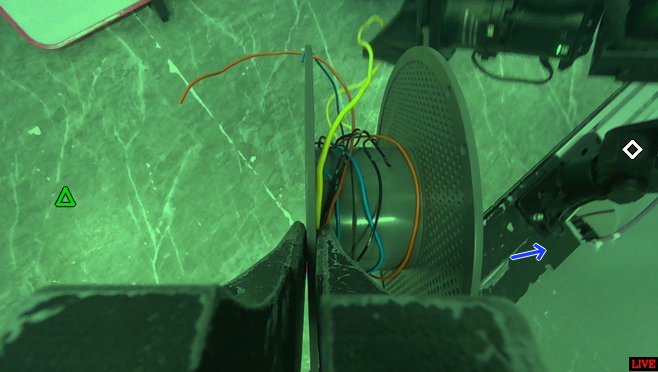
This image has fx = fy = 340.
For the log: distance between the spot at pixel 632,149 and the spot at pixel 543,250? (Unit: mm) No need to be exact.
175 millimetres
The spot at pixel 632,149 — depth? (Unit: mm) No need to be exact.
Looks like 382 millimetres.
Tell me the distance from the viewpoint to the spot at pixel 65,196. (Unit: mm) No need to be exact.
I'd say 393 millimetres.
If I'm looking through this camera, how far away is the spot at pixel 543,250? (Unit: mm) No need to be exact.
I'd estimate 485 millimetres.
